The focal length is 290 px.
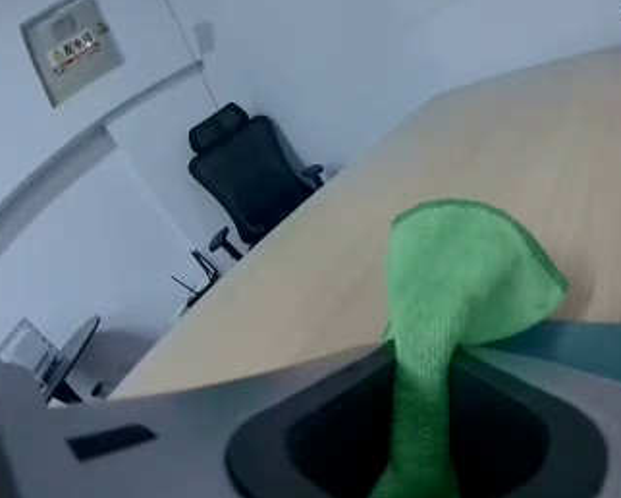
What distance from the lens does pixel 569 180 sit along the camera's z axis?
16.1 cm

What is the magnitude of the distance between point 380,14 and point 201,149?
51.16 inches

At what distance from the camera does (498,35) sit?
18.04 inches

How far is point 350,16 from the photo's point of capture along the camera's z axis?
75.9cm

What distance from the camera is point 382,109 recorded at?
3.062 ft

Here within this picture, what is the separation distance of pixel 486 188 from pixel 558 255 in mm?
118

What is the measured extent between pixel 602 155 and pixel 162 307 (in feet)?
6.974

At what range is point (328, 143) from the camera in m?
1.350

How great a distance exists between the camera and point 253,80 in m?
1.499

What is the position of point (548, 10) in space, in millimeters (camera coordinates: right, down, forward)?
(448, -494, 329)

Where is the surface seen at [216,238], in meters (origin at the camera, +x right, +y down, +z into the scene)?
(-0.461, -0.046, 1.507)

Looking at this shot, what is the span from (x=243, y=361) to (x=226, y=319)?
105mm

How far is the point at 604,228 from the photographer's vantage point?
116 millimetres

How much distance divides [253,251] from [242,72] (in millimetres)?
1465

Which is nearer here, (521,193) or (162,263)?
(521,193)

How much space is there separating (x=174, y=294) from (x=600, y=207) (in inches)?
81.71

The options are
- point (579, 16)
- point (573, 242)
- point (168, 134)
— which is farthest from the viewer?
point (168, 134)

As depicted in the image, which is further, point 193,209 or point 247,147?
point 193,209

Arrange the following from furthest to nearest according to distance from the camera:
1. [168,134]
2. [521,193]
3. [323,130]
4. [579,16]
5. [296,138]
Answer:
[168,134] > [296,138] > [323,130] > [579,16] > [521,193]

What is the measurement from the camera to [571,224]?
0.137 m

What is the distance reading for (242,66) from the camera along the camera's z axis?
1.498m

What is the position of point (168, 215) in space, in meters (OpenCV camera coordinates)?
(-0.864, -0.180, 1.816)

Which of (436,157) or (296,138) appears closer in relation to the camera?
(436,157)
